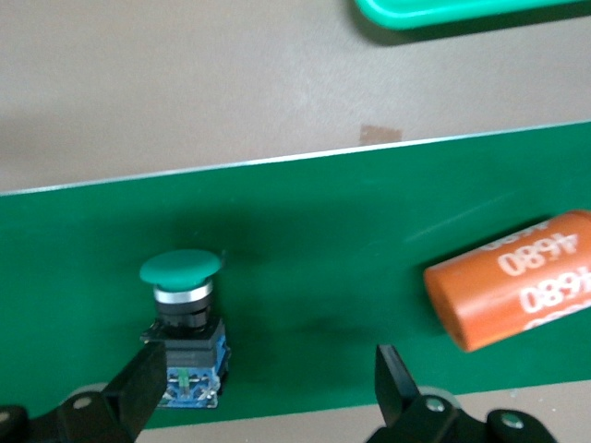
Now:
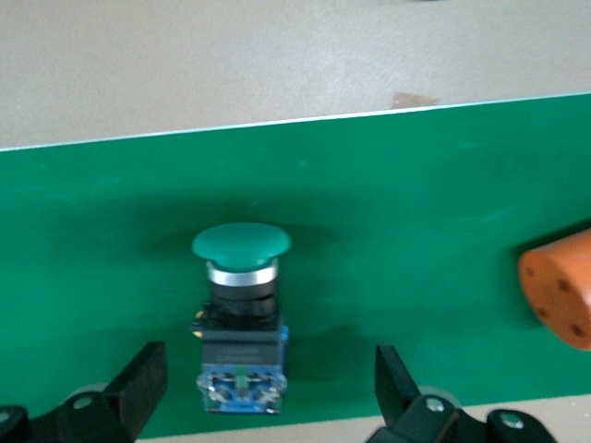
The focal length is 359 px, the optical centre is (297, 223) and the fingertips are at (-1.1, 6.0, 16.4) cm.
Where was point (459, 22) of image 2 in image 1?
[417, 64]
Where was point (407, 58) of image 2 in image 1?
[372, 95]
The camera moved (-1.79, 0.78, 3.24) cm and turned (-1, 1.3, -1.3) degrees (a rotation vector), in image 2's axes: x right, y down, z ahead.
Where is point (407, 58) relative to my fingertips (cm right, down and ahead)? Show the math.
In image 1: (372, 95)
Lens distortion: small
Corrected for the turn = (372, 95) rotated by (1, -1.3, 1.3) degrees = (367, 90)
Shift in x = 367 - 407 = -40 px
Pixels from centre = 367 - 297 = 70 px
Depth = (focal length · move right - pixels from centre · move ahead) / shift = (359 · (-1.79) - 70 · 3.24) / (-40) = (-642.61 - 226.8) / (-40) = -869.41 / (-40) = 21.7 cm
Right of the camera = (x - centre x) · depth / focal length = (407 - 297) · 21.7 / 359 = 6.6 cm
Down from the camera = (y - centre y) · depth / focal length = (58 - 223) · 21.7 / 359 = -10.0 cm
From the fingertips = (right, down, depth) - fingertips = (6.6, -10.0, 21.7) - (-1.1, 6.0, 16.4) = (7.7, -16.0, 5.3) cm
Between the fingers? no
